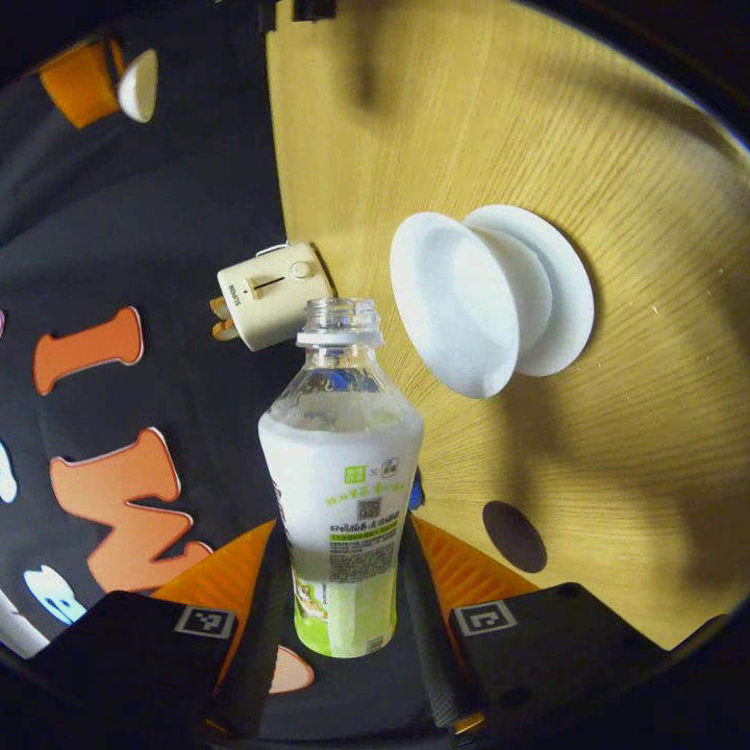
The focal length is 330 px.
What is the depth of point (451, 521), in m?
0.386
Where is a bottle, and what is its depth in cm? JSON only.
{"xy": [341, 425], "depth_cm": 9.1}
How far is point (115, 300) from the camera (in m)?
0.563
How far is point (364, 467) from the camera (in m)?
0.089
